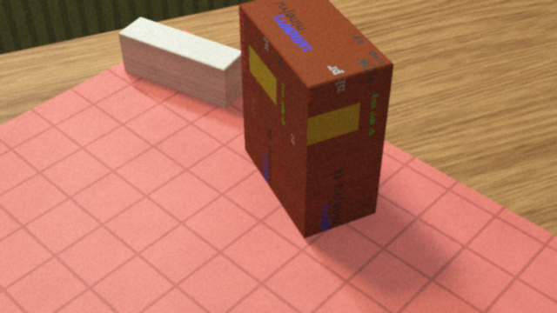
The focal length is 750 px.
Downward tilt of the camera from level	42°
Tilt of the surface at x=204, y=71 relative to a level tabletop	90°
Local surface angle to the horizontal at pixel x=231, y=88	90°
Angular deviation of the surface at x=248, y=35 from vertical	0°
